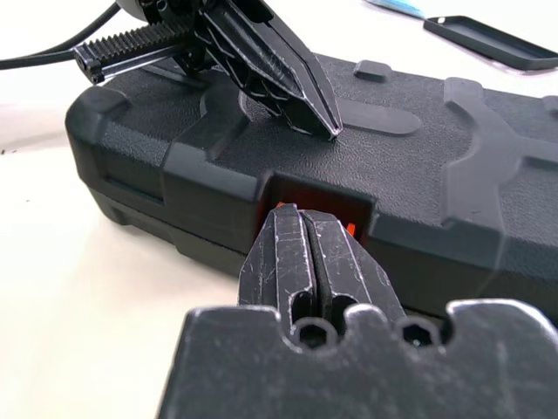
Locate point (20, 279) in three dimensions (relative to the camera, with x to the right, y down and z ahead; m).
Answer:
(-0.111, 0.032, 0.149)

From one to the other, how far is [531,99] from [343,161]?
125 millimetres

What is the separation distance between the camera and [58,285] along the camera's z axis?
0.149 m

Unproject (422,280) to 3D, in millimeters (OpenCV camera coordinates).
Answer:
(49, 24, 114)

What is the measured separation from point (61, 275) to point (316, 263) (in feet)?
0.438

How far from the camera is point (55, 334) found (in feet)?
0.438

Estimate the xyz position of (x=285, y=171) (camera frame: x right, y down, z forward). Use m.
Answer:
(0.004, -0.013, 0.124)

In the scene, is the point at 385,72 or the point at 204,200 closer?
the point at 204,200

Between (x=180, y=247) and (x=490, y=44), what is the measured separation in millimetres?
417

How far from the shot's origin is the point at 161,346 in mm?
134

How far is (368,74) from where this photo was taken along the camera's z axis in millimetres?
189

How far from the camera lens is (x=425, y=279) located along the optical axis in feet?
0.372

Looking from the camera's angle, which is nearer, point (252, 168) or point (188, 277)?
point (252, 168)

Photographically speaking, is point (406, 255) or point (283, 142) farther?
point (283, 142)

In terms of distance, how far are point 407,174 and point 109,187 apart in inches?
4.75

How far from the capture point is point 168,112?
0.482ft

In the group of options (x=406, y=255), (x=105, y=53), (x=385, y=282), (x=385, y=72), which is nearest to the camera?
(x=385, y=282)

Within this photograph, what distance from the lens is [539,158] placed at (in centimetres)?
14.0

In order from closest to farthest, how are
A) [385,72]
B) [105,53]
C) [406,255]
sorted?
[406,255] < [105,53] < [385,72]

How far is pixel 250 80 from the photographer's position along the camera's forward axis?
146mm

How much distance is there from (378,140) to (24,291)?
0.534 ft

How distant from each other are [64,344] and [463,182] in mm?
162

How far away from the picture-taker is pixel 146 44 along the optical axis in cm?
14.3
